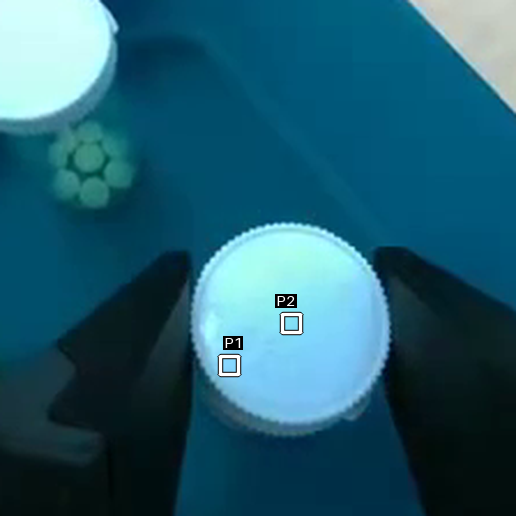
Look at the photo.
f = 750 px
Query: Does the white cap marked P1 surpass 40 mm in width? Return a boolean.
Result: False
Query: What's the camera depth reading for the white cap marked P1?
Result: 87 mm
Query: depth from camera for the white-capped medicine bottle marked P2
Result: 89 mm
